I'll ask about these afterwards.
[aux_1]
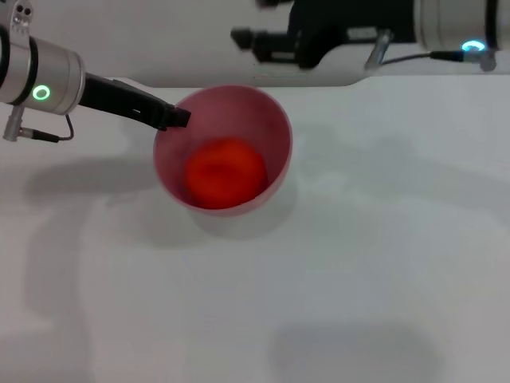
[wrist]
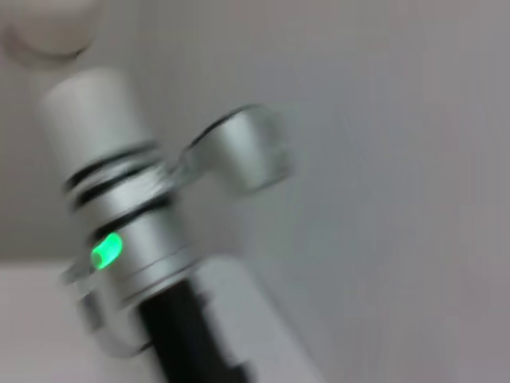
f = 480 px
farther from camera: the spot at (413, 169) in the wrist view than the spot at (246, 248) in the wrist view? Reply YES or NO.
NO
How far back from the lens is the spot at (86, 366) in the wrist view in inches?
21 inches
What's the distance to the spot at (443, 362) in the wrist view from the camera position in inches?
19 inches
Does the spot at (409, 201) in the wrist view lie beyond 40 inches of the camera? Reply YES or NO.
NO
